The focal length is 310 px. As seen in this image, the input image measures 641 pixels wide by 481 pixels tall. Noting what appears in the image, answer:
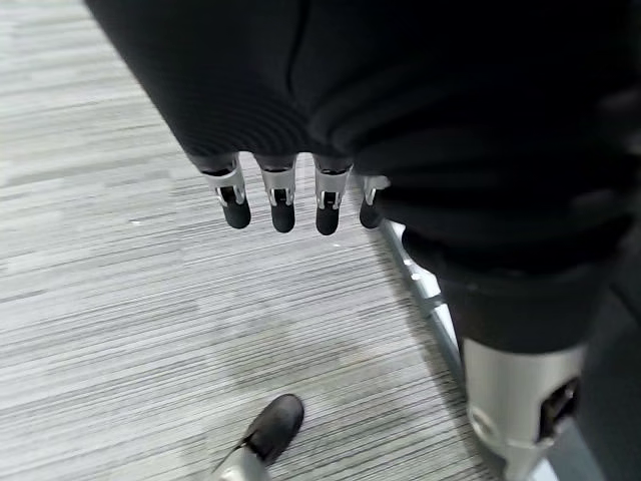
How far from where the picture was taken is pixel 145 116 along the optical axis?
85.8 centimetres

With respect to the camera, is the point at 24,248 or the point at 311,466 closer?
the point at 311,466

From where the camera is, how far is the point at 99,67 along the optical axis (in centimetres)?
93.8

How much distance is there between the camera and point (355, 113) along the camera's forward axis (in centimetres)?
6.2

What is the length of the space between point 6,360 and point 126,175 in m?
0.449

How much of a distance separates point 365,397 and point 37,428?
56.0 cm

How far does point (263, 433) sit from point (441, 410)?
327mm

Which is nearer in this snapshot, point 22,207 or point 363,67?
point 363,67

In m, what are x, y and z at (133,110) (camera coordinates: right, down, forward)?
(-0.532, -0.424, 0.865)

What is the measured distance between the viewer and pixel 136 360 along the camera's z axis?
1.896ft

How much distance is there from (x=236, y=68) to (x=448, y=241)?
54mm

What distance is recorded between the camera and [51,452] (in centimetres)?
50.3

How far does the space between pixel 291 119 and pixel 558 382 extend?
0.263 ft

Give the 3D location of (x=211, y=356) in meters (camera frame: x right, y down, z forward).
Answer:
(-0.214, 0.179, 0.592)

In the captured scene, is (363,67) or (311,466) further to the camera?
(311,466)

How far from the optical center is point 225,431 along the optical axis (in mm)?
540

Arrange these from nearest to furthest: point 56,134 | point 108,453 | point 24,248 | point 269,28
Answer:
point 269,28
point 108,453
point 24,248
point 56,134

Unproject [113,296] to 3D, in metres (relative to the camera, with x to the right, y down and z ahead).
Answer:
(-0.424, 0.068, 0.628)

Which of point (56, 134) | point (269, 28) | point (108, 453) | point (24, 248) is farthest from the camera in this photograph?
point (56, 134)

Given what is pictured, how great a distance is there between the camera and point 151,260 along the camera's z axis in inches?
26.30

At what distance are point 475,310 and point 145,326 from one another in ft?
2.205

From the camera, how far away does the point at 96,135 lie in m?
0.815

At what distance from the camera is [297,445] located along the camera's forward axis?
1.775 ft
